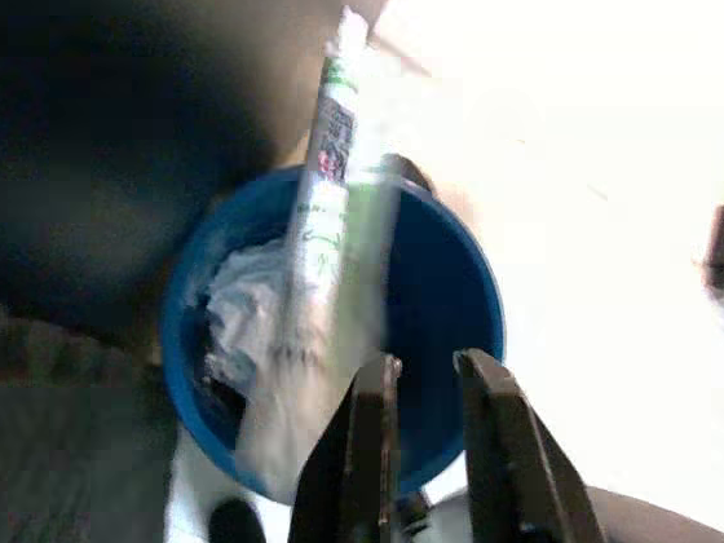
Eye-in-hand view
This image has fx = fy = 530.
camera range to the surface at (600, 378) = 79.6 centimetres
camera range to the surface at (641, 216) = 90.1 centimetres
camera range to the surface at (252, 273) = 52.8 centimetres
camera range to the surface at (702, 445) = 81.8 centimetres
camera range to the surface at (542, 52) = 93.7 centimetres
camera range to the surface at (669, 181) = 93.7 centimetres
